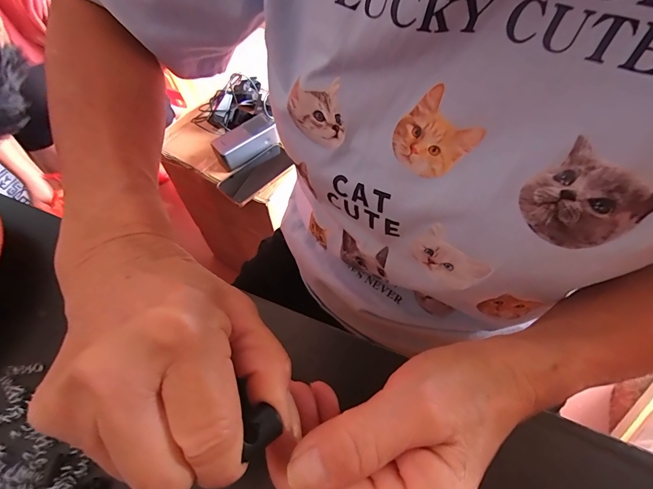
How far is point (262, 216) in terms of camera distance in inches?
31.04

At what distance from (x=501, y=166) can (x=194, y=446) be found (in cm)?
18.4

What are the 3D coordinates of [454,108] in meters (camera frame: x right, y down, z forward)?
(0.067, -0.071, 0.177)

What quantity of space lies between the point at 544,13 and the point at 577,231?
10.1cm

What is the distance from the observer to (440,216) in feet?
0.669

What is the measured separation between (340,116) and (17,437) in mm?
270

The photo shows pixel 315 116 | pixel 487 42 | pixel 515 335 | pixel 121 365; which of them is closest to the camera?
pixel 121 365

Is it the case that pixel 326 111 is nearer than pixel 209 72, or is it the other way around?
pixel 326 111

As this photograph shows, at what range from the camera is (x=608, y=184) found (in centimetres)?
15.0

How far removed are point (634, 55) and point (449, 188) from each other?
9.0 cm

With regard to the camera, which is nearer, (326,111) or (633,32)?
(633,32)

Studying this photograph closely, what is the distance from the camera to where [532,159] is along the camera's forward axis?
16.5 centimetres

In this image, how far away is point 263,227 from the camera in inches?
31.14

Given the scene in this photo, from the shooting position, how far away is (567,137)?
153mm

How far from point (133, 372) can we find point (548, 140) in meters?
0.197

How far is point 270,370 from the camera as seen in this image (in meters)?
0.144

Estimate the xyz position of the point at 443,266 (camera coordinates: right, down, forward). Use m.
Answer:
(0.079, 0.015, 0.229)

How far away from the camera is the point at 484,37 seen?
0.158m

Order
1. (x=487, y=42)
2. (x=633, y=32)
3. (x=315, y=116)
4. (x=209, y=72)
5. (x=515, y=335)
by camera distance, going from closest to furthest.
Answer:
(x=633, y=32)
(x=487, y=42)
(x=515, y=335)
(x=315, y=116)
(x=209, y=72)

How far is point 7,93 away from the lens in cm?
45.1

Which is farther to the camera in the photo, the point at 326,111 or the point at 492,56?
the point at 326,111

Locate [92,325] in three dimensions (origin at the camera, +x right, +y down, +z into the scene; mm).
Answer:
(-89, 31, 126)

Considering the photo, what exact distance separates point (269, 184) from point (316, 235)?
345 mm
